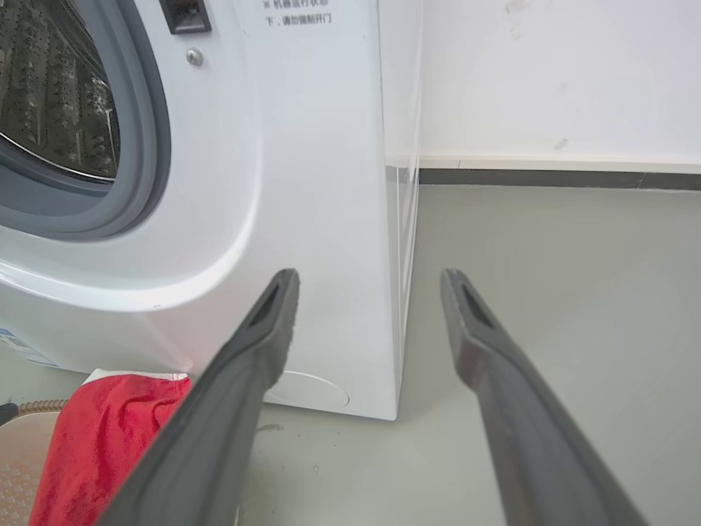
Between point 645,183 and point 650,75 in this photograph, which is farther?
point 645,183

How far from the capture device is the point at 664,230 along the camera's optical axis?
2.225 feet

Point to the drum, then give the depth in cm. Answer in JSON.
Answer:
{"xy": [9, 73], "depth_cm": 49.5}

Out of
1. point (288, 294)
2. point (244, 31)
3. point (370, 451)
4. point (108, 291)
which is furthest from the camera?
point (370, 451)

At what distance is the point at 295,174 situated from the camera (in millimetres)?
213

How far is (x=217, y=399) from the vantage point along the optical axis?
0.222 ft

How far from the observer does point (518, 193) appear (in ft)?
2.664

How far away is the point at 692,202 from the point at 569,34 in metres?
0.456

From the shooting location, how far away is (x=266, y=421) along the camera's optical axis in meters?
0.515

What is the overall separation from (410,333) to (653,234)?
538 mm

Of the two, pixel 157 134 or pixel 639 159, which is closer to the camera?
pixel 157 134

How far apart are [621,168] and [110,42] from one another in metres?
0.900

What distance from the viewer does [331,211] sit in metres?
0.229

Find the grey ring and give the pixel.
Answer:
(147, 147)

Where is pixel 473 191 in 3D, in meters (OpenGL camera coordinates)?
(0.292, 0.172, -0.842)

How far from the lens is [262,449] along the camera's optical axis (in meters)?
0.489

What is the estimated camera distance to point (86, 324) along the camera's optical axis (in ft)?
1.392

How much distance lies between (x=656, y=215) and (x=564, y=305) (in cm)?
34.2

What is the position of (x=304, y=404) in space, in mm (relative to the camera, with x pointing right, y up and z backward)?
(-62, -188, -481)
